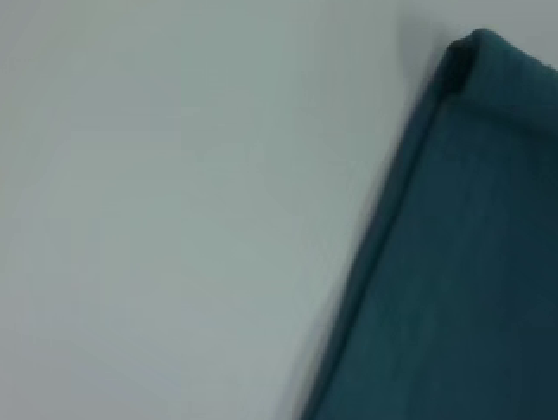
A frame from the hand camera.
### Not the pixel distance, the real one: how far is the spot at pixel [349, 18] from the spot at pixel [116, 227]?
Somewhere around 9 cm.

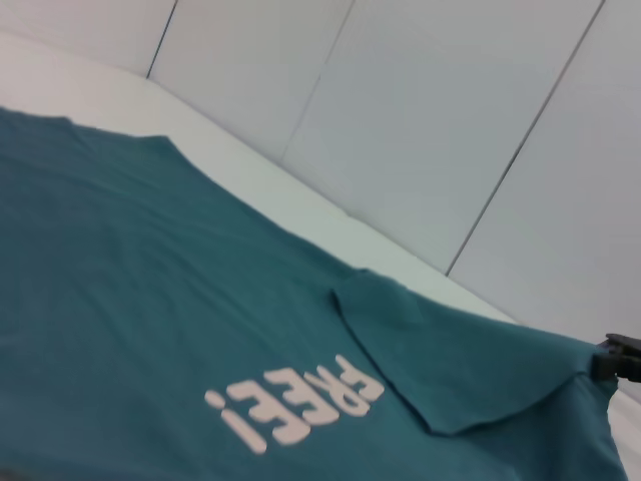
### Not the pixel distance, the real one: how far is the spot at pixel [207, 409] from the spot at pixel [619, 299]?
Somewhere around 70 cm.

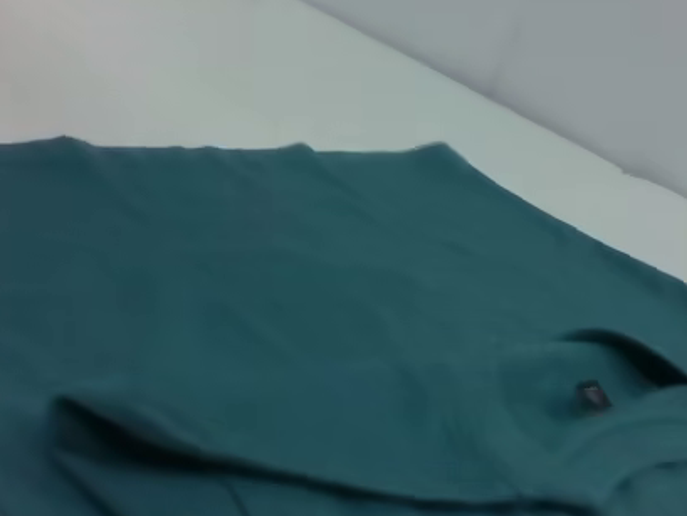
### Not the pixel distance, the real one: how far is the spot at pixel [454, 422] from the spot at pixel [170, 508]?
Somewhere around 15 cm.

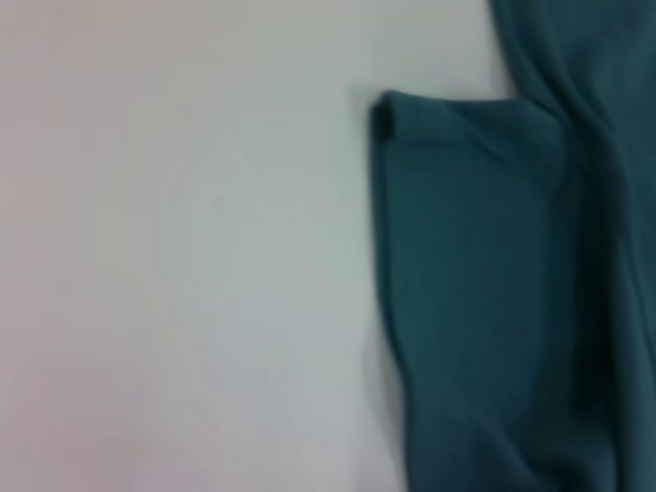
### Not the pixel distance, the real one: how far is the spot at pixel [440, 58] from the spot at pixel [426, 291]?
Somewhere around 10 cm.

